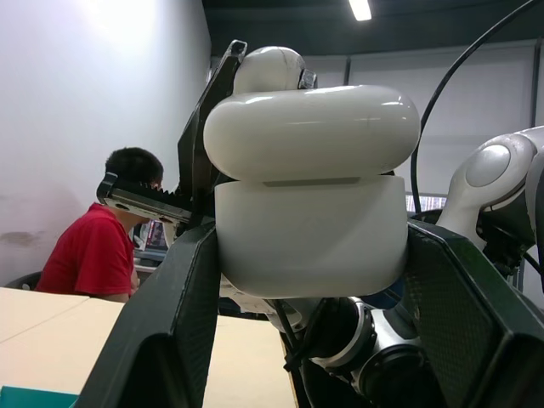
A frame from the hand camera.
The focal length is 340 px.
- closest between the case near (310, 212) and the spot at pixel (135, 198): case near (310, 212)
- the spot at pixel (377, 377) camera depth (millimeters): 275
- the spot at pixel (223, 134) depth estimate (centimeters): 7.9
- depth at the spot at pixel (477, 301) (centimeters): 6.1
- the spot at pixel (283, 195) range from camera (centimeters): 8.5
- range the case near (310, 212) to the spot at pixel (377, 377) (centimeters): 25.3
